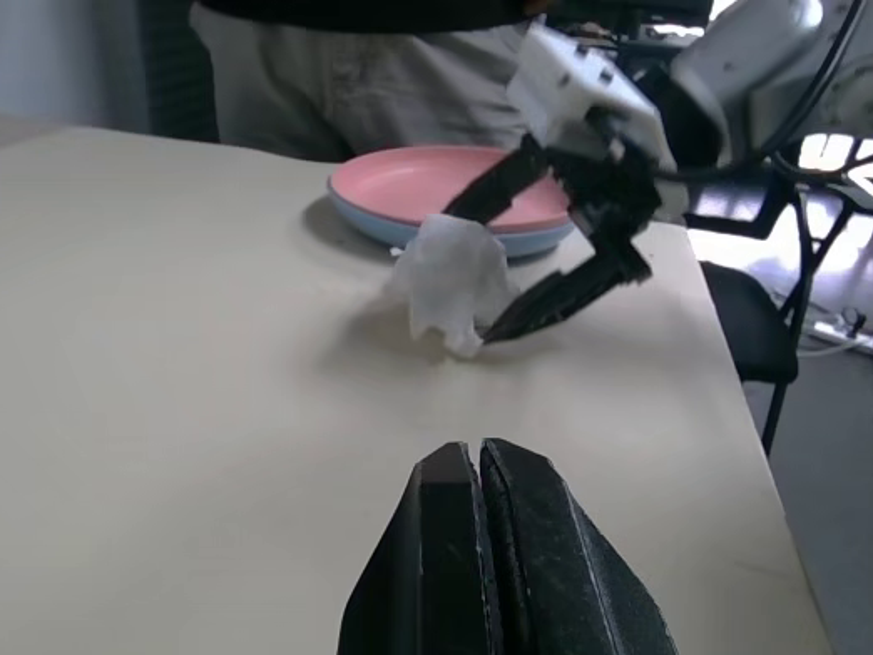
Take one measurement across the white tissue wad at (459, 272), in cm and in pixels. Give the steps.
Real size ≈ 6.6 cm
Edges: (414, 338), (489, 231)
Apparent size = √((489 - 414)² + (338 - 231)²) = 131 px
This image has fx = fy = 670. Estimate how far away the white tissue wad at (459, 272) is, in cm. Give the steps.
Depth = focal length · real size / apparent size = 670 · 6.6 / 131 = 33.8 cm
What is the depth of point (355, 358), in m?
0.330
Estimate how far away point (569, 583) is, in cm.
6.5
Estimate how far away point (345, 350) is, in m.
0.336
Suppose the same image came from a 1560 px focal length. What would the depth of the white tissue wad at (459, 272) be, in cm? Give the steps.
Depth = focal length · real size / apparent size = 1560 · 6.6 / 131 = 78.6 cm
